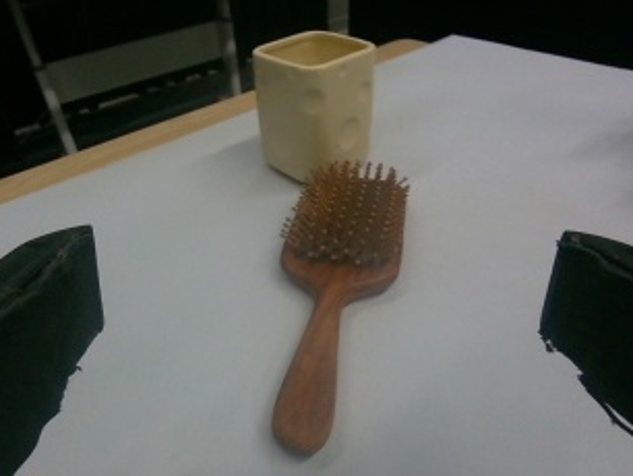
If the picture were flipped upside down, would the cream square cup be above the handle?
No.
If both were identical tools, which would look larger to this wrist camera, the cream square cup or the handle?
The handle.
